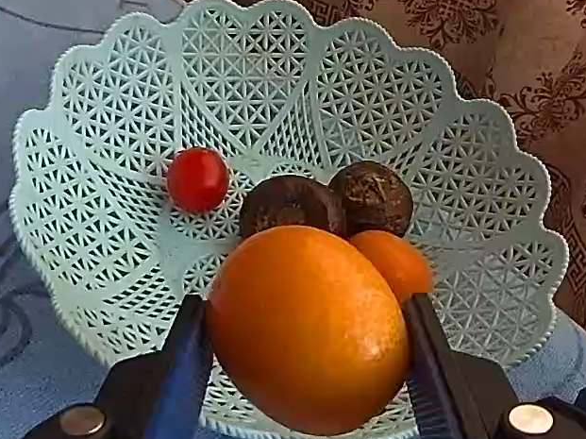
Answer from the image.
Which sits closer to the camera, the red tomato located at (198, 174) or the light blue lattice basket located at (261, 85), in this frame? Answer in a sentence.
Between the red tomato located at (198, 174) and the light blue lattice basket located at (261, 85), the one that comes first in depth is the red tomato.
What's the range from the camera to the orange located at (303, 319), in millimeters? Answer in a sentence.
From the lens, the orange located at (303, 319) is about 99 millimeters away.
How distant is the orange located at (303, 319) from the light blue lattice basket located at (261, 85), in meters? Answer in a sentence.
The actual distance between the light blue lattice basket located at (261, 85) and the orange located at (303, 319) is close to 0.203 meters.
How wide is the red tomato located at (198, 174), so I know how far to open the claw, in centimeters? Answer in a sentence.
The red tomato located at (198, 174) is approximately 2.6 centimeters in width.
